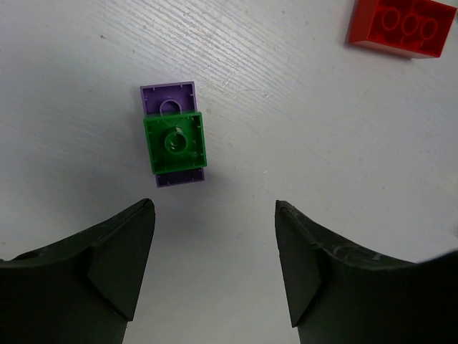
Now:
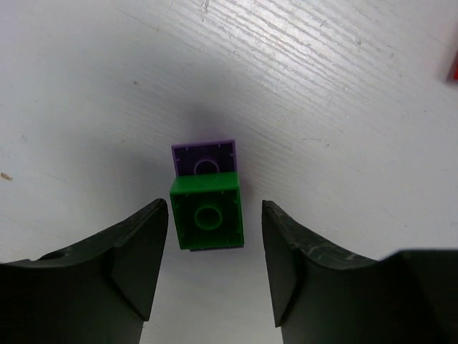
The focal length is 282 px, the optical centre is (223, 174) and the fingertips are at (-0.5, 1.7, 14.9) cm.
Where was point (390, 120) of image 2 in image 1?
[309, 75]
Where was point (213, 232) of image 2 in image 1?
[180, 157]
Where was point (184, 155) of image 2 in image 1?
[151, 95]
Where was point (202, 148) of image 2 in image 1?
[166, 89]
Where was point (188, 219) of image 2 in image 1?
[158, 146]
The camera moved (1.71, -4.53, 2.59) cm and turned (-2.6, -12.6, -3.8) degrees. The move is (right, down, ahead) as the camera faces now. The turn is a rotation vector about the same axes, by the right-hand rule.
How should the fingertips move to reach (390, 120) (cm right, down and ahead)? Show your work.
Same point in image 1: (309, 75)
Lens distortion: small
Corrected for the turn = (309, 75) rotated by (2.6, 12.6, 3.8) degrees = (393, 58)
Disparity in y = 58 - 120 = -62 px
Pixels from centre = 58 - 174 = -116 px
Depth = (focal length * move down - pixels from centre * move ahead) / disparity = (282 * (-4.53) - (-116) * 2.59) / (-62) = (-1277.46 - (-300.44)) / (-62) = -977.02 / (-62) = 15.8 cm
Right of the camera: about 9.5 cm
Down from the camera: about -3.1 cm
Offset = (right, down, depth) - fingertips = (9.5, -3.1, 15.8) - (-0.5, 1.7, 14.9) = (10.0, -4.8, 0.9) cm
Is that point where the fingertips would close? no
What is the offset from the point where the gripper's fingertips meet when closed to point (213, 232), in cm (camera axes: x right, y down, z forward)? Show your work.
Same point in image 1: (180, 157)
Lens distortion: small
Corrected for the turn = (180, 157) rotated by (2.6, 12.6, 3.8) degrees = (244, 144)
Disparity in y = 144 - 232 = -88 px
Pixels from centre = 144 - 174 = -30 px
Depth = (focal length * move down - pixels from centre * move ahead) / disparity = (282 * (-4.53) - (-30) * 2.59) / (-88) = (-1277.46 - (-77.7)) / (-88) = -1199.76 / (-88) = 13.6 cm
Right of the camera = (x - centre x) * depth / focal length = (213 - 223) * 13.6 / 282 = -0.5 cm
Down from the camera = (y - centre y) * depth / focal length = (232 - 174) * 13.6 / 282 = 2.8 cm
Offset = (right, down, depth) - fingertips = (-0.5, 2.8, 13.6) - (-0.5, 1.7, 14.9) = (0.0, 1.1, -1.3) cm
Is that point where the fingertips would close? yes
